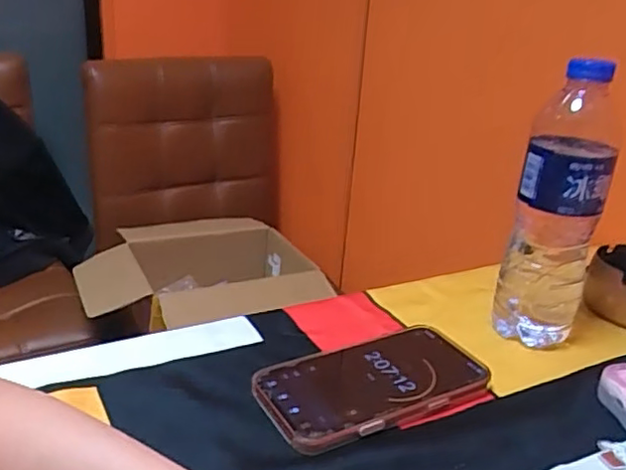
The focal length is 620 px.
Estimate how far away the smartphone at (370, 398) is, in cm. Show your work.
Edge pixels: (270, 419), (468, 354)
True span parallel to the image plane ≈ 15.1 cm
Span in the image = √((468 − 270)² + (419 − 354)²) = 208 px
Distance = focal length × true span / span in the image = 620 × 15.1 / 208 = 45.0 cm
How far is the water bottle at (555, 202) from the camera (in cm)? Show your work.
Edge pixels: (595, 59), (524, 345)
True span parallel to the image plane ≈ 23.2 cm
Span in the image = √((595 − 524)² + (345 − 59)²) = 295 px
Distance = focal length × true span / span in the image = 620 × 23.2 / 295 = 48.8 cm
